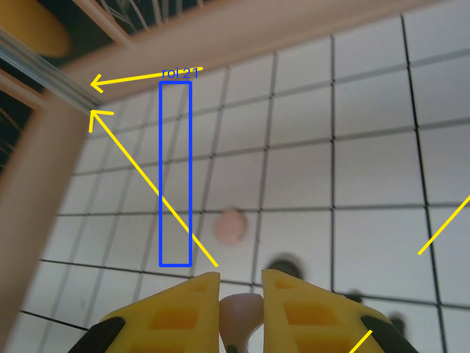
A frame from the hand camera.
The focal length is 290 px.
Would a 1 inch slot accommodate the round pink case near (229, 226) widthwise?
Nope.
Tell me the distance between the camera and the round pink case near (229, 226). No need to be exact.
16 inches.
